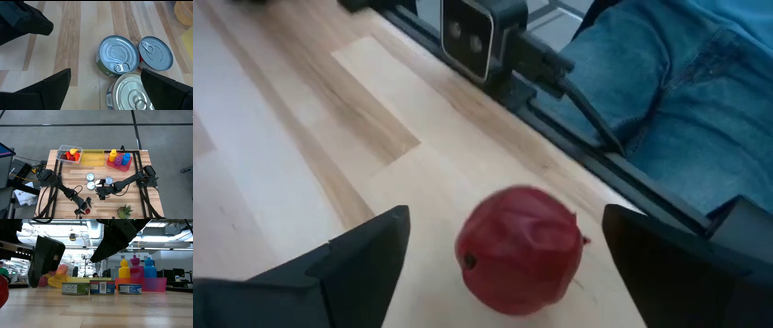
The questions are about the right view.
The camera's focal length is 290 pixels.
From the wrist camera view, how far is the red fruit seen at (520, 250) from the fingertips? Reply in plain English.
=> About 1.7 cm from the red fruit seen at (520, 250).
